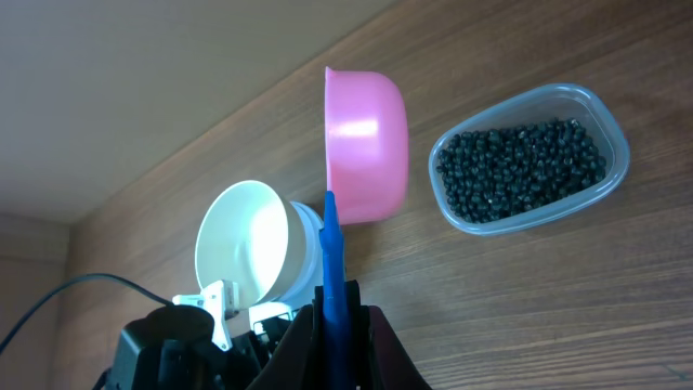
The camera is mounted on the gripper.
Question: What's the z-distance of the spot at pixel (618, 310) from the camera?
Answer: 31.1cm

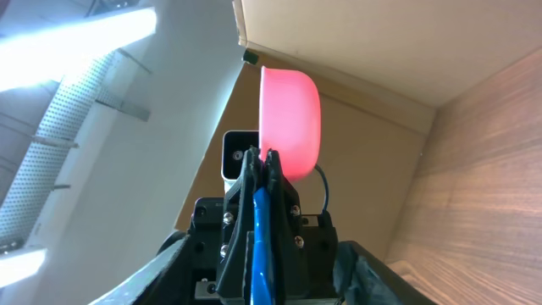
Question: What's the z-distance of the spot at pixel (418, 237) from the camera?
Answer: 76.8cm

